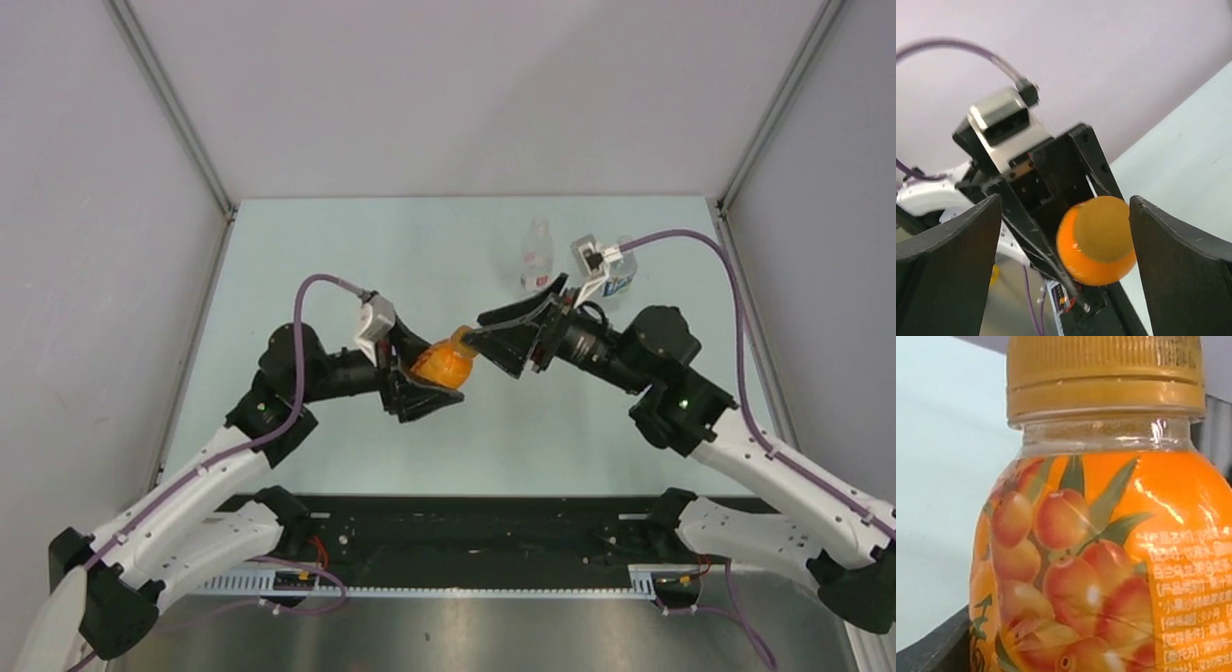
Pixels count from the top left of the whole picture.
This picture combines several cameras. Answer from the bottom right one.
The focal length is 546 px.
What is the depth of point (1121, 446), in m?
0.104
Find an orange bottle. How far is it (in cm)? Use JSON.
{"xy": [1114, 669], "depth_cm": 9.4}
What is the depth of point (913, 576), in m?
0.473
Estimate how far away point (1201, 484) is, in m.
0.106
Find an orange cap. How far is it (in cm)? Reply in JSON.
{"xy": [1104, 356], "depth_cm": 10.0}
